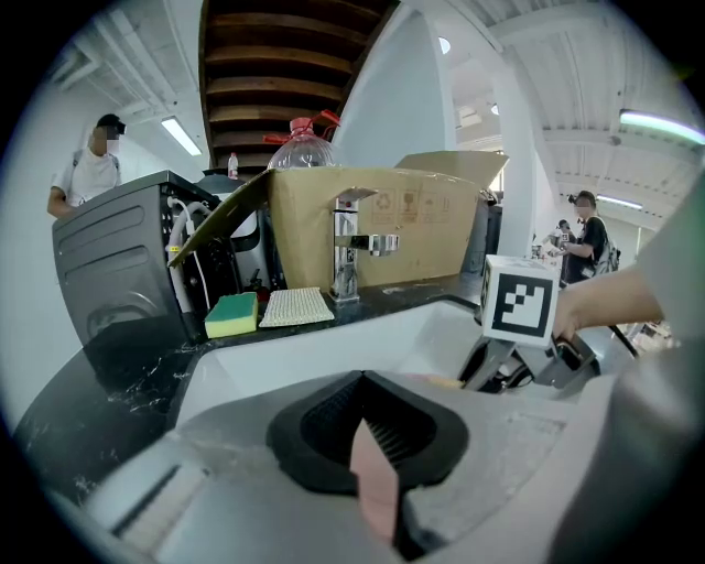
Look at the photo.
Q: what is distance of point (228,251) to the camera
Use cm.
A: 69.5
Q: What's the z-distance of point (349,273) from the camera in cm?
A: 27.3
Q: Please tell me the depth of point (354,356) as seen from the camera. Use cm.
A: 26.0
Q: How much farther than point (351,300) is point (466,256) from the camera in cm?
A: 63.0
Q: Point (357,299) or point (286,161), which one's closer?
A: point (357,299)
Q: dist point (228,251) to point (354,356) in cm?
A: 81.1
